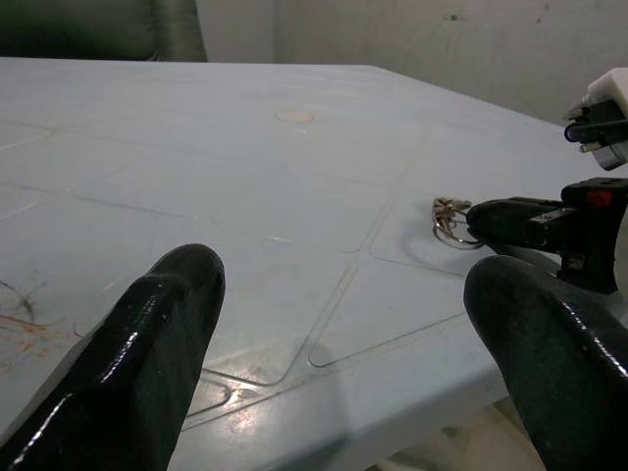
Query: Please identify which of the point at <236, 143> and the point at <456, 374> is nearest the camera. Answer in a sentence.
Result: Of the point at <236, 143> and the point at <456, 374>, the camera is closer to the point at <456, 374>.
Query: From where this photo was taken, how far away is the point at <22, 392>, in m? Answer in a sentence.
Result: From the viewpoint of this photo, the point at <22, 392> is 0.156 m away.
Query: What depth would a depth sensor at the camera report for the point at <514, 321>, in m? Answer in a sentence.
Result: The range from the camera to the point at <514, 321> is 0.083 m.
Query: Which has the larger depth value, the point at <41, 143> or the point at <537, 359>? Answer in a sentence.
Result: Checking the point at <41, 143> against the point at <537, 359>, the farther from the camera turns out to be the point at <41, 143>.
Query: Please report the distance between the lens and the point at <111, 145>. (Unit: m) Tell me briefly.
Result: The point at <111, 145> sits 0.384 m from the camera.
